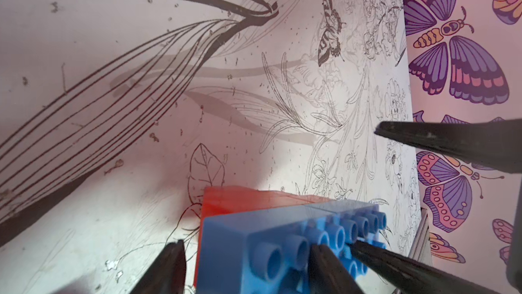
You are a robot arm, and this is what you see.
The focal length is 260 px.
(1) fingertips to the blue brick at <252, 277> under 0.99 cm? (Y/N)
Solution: N
